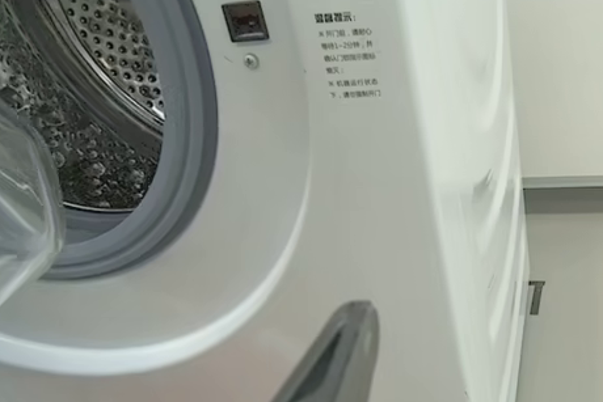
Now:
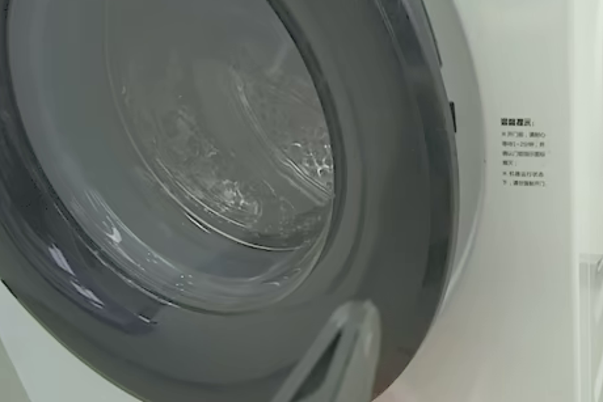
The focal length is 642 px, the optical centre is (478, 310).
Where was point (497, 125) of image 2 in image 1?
[311, 23]
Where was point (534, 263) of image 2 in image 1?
[384, 190]
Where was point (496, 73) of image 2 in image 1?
out of view
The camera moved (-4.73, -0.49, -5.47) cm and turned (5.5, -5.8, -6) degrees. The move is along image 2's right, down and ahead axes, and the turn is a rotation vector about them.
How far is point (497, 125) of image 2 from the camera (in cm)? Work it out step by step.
Same point in image 1: (311, 23)
Lens distortion: small
Corrected for the turn = (311, 23) rotated by (-5.5, 5.8, 6) degrees = (409, 87)
Disparity in x = 409 - 497 = -88 px
Pixels from centre = 409 - 478 = -69 px
Depth = (focal length * move right - pixels from centre * move ahead) / disparity = (642 * (-4.73) - (-69) * (-5.47)) / (-88) = (-3036.66 - 377.43) / (-88) = -3414.09 / (-88) = 38.8 cm
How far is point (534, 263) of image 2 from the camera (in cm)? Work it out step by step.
Same point in image 1: (384, 190)
Lens distortion: small
Corrected for the turn = (384, 190) rotated by (-5.5, 5.8, 6) degrees = (460, 248)
Disparity in x = 460 - 534 = -74 px
Pixels from centre = 460 - 478 = -18 px
Depth = (focal length * move right - pixels from centre * move ahead) / disparity = (642 * (-4.73) - (-18) * (-5.47)) / (-74) = (-3036.66 - 98.46) / (-74) = -3135.12 / (-74) = 42.4 cm
